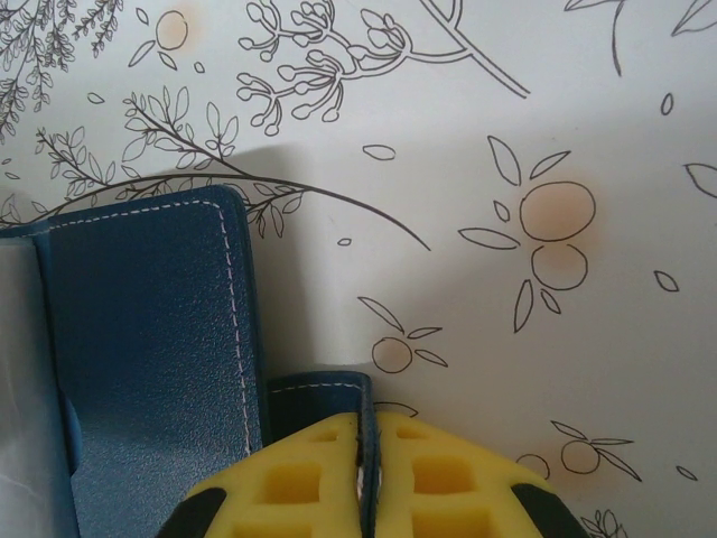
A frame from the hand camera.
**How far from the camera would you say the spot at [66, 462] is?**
It's roughly 10.8 cm from the lens.

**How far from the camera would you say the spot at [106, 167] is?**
It's roughly 11.1 cm from the lens.

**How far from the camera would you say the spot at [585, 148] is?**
It's roughly 7.6 cm from the lens.

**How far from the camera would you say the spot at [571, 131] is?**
It's roughly 7.7 cm from the lens.

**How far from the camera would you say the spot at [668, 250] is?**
It's roughly 7.4 cm from the lens.

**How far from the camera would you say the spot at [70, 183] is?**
It's roughly 11.6 cm from the lens.

